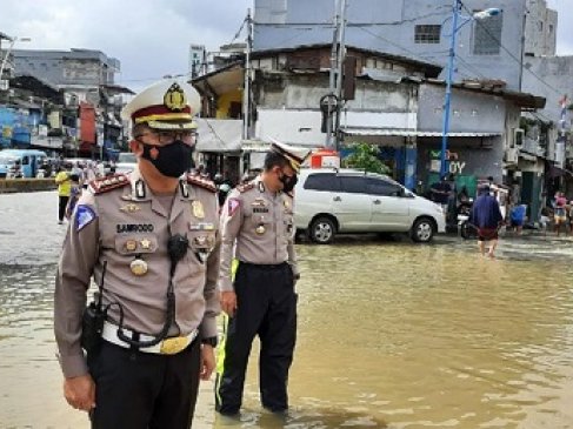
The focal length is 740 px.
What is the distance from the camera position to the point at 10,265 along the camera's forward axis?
37.6 ft

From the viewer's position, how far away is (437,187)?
24330 millimetres

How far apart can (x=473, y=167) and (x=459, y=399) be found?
22.5m

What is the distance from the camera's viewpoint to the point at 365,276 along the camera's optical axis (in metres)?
12.2

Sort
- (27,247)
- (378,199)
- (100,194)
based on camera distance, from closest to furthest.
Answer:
(100,194), (27,247), (378,199)

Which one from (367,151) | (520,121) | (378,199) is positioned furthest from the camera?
(520,121)

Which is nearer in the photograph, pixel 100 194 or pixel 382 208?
pixel 100 194

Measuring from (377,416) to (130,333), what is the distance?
9.37 ft

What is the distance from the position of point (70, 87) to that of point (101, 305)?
247 ft

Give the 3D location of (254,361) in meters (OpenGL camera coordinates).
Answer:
(-0.27, -1.24, -6.29)

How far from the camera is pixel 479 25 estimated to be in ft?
132

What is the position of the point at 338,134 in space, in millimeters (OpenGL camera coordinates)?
(1521, 2356, -21990)

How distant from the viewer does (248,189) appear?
498 cm

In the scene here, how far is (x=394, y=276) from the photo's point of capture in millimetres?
12361

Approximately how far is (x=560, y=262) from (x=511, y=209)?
10286mm

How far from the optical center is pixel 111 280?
108 inches

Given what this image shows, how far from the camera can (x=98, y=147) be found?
2740 inches

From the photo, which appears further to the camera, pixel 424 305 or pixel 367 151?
pixel 367 151

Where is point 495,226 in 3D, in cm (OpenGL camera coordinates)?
(431, -24, -1549)

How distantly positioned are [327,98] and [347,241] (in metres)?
4.94

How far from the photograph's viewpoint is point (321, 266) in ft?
44.1

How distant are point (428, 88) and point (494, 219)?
12.4 meters

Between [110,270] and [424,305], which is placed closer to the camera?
[110,270]
